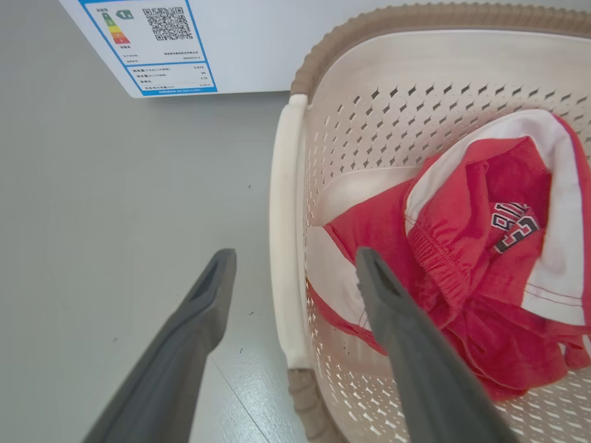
What's farther from the viewpoint: the spot at (56, 247) or the spot at (534, 124)?
A: the spot at (56, 247)
B: the spot at (534, 124)

A

For the spot at (109, 330) and the spot at (580, 72), how much farther from the camera is the first?
A: 2.5 inches
B: 3.5 inches

B

How far away does the spot at (69, 210) sit from the point where this was shot?
A: 7.5 inches
B: 18.5 inches
C: 4.8 inches
D: 11.8 inches

D

What's the spatial distance between the spot at (534, 124) and the spot at (56, 247)?
A: 16.2 inches
B: 7.6 inches
C: 34.5 inches
D: 3.6 inches

A

The spot at (580, 72) from the spot at (505, 318), distance?
A: 9.2 inches
B: 6.4 inches
C: 13.4 inches
D: 19.4 inches

B

Can you tell how far the spot at (505, 318) is from the camera?
A: 7.0 inches
B: 3.5 inches

A

